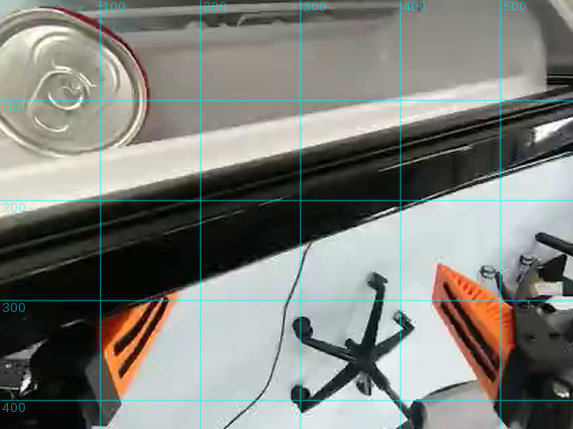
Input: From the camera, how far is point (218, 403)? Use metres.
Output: 1.26
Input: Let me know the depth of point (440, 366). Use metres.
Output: 1.99
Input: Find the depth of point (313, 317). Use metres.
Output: 1.32
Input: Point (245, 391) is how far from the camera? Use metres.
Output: 1.30
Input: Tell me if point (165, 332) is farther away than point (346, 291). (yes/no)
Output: no
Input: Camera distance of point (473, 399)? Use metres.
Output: 0.96
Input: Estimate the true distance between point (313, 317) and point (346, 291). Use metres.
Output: 0.17
